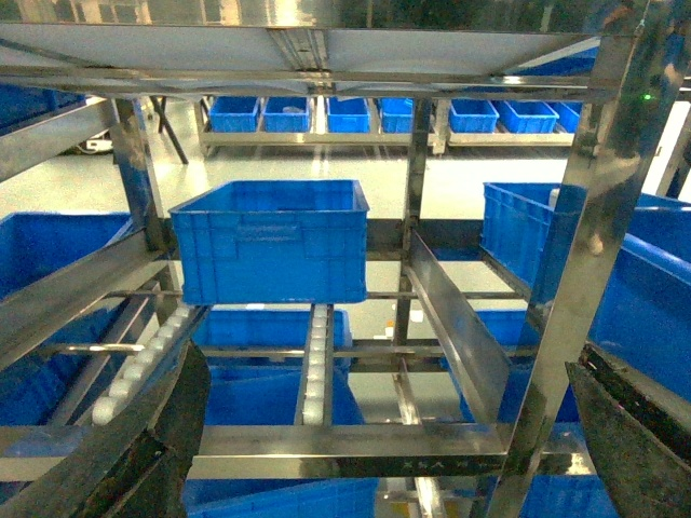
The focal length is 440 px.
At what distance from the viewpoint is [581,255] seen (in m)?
0.317

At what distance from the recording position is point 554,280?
0.336m

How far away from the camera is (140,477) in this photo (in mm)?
77

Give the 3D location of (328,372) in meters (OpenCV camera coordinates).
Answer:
(-0.037, 0.140, 0.587)

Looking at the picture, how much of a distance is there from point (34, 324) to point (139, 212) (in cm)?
43.8

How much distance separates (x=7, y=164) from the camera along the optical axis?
0.664 m

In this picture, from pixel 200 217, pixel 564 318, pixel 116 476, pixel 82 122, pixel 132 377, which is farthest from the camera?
pixel 82 122

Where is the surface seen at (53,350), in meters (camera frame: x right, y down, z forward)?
(-0.474, 0.128, 0.677)

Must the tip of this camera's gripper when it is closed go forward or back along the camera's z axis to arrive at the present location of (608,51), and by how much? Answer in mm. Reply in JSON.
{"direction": "forward", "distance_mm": 168}

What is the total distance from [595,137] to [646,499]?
0.876ft

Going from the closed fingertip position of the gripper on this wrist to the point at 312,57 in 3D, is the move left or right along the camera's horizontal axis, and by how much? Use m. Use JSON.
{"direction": "left", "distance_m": 0.049}

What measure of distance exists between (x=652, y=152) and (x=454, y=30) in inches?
6.18

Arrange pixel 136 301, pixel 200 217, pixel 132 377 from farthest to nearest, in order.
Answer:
1. pixel 136 301
2. pixel 200 217
3. pixel 132 377

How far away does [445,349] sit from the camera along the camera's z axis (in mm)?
698

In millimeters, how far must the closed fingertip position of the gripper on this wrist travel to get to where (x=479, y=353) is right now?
500

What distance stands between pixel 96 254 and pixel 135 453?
3.000ft

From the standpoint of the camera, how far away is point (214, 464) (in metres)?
0.439

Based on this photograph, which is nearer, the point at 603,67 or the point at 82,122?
the point at 603,67

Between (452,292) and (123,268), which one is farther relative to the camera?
(123,268)

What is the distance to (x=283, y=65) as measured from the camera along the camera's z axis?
442 millimetres

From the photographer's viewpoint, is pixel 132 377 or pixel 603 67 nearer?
pixel 603 67

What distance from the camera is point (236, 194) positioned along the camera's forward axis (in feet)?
3.514

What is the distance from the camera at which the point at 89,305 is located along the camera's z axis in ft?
2.560

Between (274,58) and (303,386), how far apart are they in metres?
0.375

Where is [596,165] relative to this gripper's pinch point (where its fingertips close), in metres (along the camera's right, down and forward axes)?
(0.149, -0.091, 0.186)

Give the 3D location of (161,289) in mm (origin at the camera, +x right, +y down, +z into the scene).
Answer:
(-506, 55, 1128)

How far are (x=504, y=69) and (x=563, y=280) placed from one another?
0.253 m
